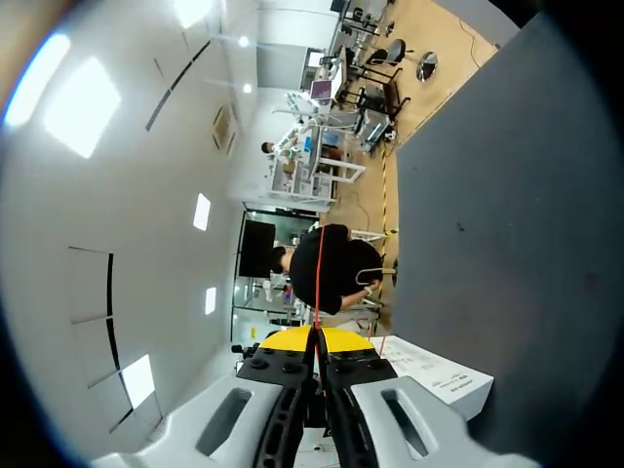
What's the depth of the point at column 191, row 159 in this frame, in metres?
2.53
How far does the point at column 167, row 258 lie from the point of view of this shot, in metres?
2.31
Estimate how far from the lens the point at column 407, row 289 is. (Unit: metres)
0.40
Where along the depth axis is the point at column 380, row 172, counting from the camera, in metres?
2.35
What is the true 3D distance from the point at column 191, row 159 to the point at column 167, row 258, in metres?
1.51
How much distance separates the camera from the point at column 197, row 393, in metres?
2.44
